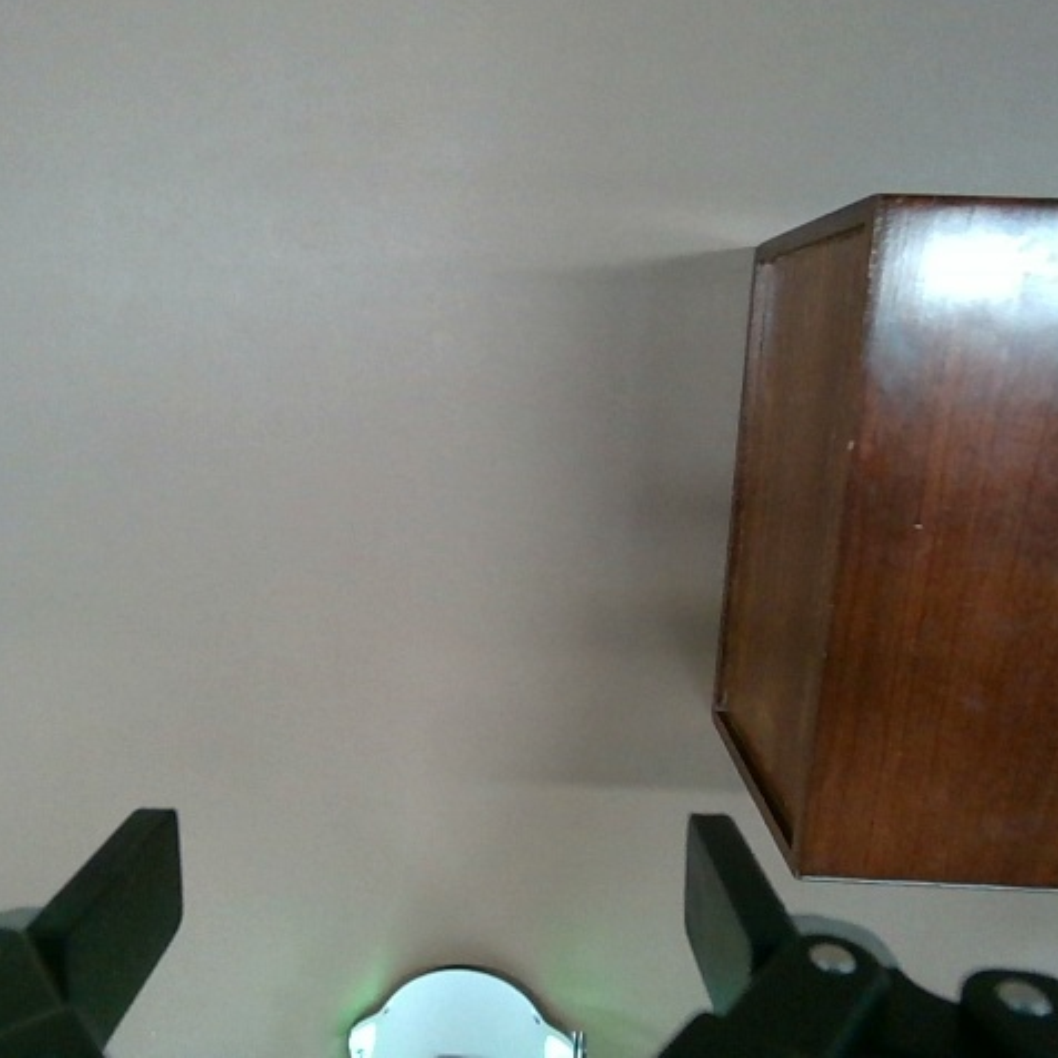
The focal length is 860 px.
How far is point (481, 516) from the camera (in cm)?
63.2
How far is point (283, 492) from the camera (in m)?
0.634
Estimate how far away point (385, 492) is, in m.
0.631
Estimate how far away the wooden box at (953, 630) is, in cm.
42.7
